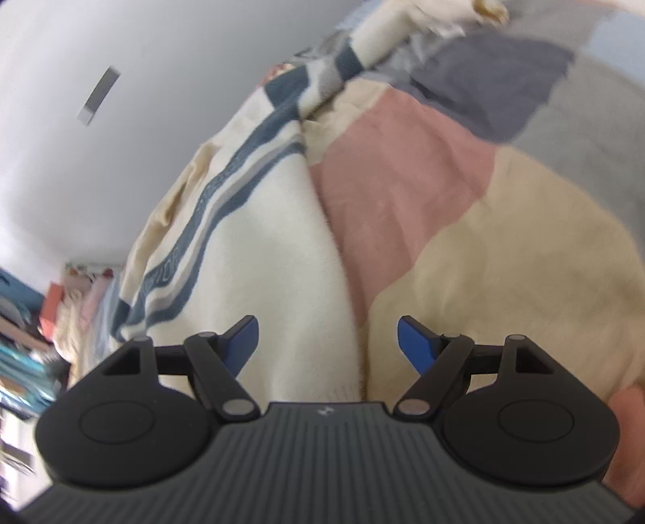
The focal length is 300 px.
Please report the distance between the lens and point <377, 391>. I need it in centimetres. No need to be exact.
Close to 16 centimetres.
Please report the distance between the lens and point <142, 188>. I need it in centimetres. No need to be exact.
Close to 154 centimetres.
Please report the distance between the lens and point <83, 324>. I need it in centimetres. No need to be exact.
Close to 136 centimetres.
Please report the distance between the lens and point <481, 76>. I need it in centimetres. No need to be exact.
Close to 23 centimetres.
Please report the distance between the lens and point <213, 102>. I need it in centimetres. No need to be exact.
Close to 142 centimetres.
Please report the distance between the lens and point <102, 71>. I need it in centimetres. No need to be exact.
Close to 105 centimetres.
